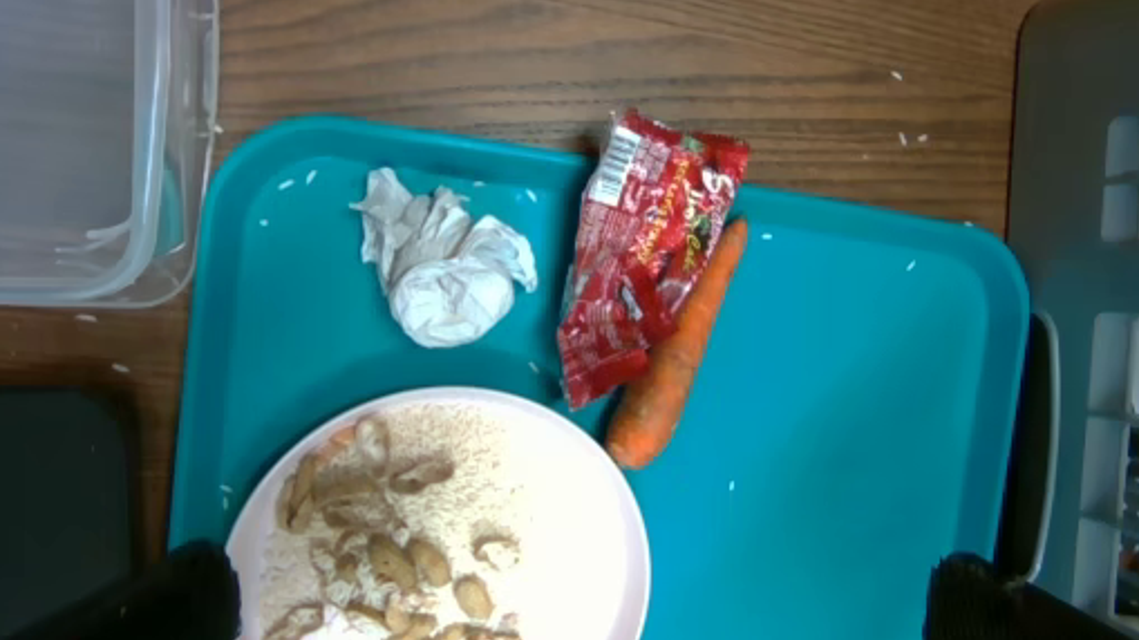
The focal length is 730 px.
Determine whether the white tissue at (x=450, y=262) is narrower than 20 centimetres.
Yep.
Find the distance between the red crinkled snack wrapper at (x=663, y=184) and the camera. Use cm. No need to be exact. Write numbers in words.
Thirty-two centimetres.
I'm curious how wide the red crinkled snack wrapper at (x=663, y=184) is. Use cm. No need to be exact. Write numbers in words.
Six centimetres.
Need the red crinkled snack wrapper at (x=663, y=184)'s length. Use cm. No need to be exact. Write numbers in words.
Thirteen centimetres.
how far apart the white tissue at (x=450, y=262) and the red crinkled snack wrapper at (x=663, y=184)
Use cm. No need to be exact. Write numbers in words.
Ten centimetres.
